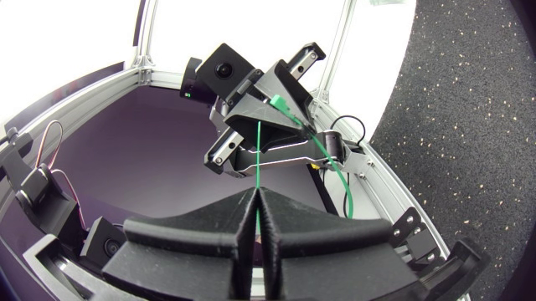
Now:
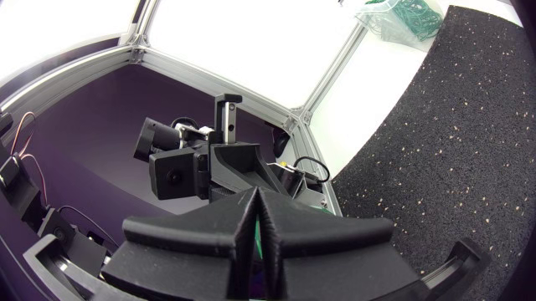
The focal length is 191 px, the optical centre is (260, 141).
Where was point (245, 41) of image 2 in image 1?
[248, 38]
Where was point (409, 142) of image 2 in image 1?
[427, 81]
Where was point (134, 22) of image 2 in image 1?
[134, 44]
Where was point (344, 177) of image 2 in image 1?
[380, 134]
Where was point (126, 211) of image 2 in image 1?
hidden
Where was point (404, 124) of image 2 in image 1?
[417, 68]
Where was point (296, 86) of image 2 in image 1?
hidden
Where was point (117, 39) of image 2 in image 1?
[122, 64]
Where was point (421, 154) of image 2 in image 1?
[442, 87]
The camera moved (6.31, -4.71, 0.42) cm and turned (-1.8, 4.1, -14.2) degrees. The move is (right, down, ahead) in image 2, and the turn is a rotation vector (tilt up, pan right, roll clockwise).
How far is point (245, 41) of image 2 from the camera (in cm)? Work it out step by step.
Match in image 1: (248, 38)
Lens distortion: too large to triangulate
Depth by eye: about 62.8 cm
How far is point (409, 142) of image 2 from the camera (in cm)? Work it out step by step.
Match in image 1: (427, 81)
Lens distortion: too large to triangulate
Depth by eye: about 27.9 cm
